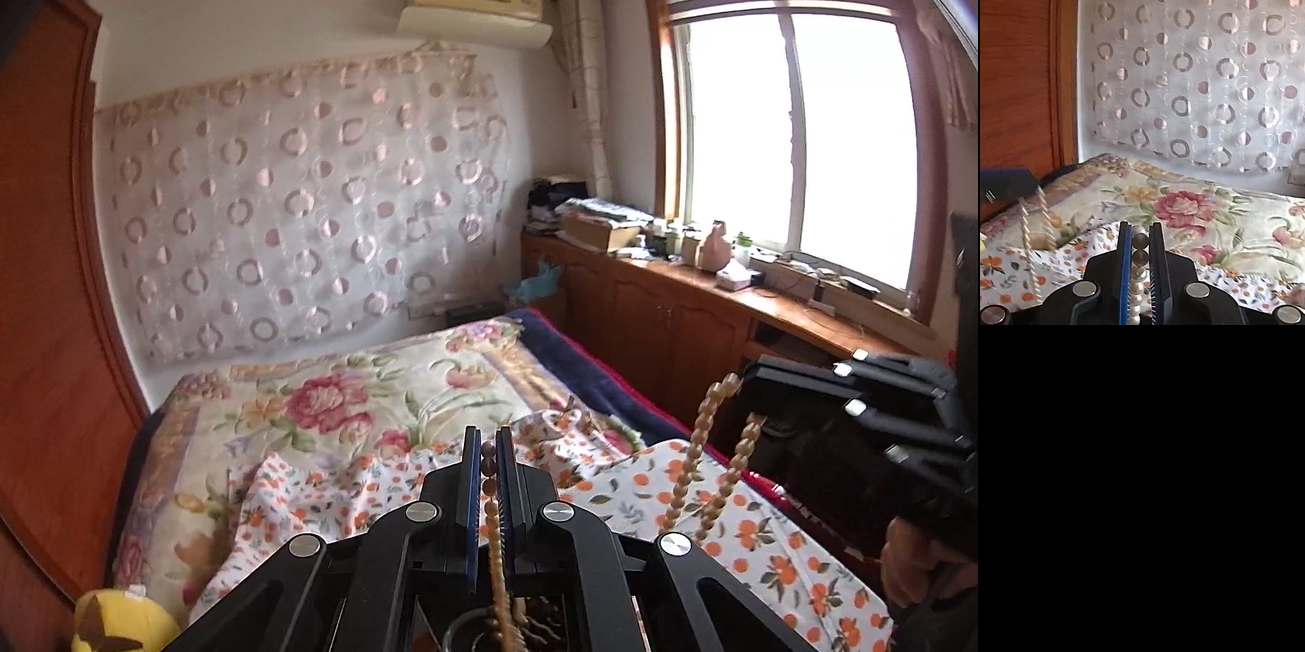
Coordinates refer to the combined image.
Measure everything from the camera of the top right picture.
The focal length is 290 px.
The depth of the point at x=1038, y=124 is 131cm.
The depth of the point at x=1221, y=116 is 201cm.
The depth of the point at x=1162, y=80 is 209cm.
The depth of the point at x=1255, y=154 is 199cm.
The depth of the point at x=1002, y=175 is 17cm.
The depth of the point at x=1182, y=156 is 222cm.
